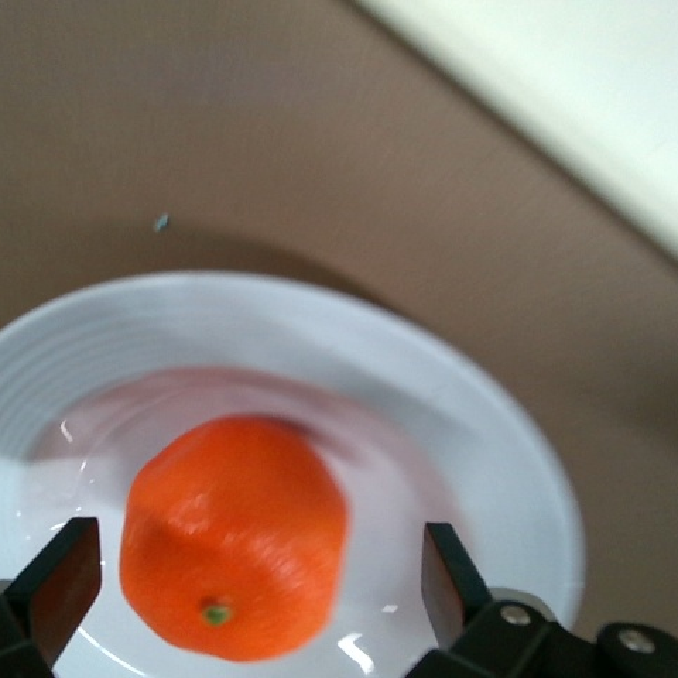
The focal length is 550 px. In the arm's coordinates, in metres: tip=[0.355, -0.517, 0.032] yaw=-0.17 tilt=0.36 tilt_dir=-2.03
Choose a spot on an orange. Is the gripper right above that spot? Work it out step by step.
Orange: pixel (238, 537)
Going straight down, the gripper lands at: (262, 551)
Error right in the image ≈ -0.004 m
Error up in the image ≈ 0.018 m
Image right, in the arm's axes = (cos(yaw), sin(yaw)) = (cos(-0.17), sin(-0.17)) = (0.986, -0.169)
Image up, in the arm's axes = (-sin(yaw), cos(yaw)) = (0.169, 0.986)
Move = error right × image right + error up × image up = -0.004 × (0.986, -0.169) + 0.018 × (0.169, 0.986) = (-0.001, 0.018) m
Target = tip + move = (0.355, -0.517) + (-0.001, 0.018) = (0.354, -0.499) m
Length of the move = √((-0.001)² + 0.018²) = 0.018 m
Lined up (within 0.02 m)? 0.018 < 0.02, so yes
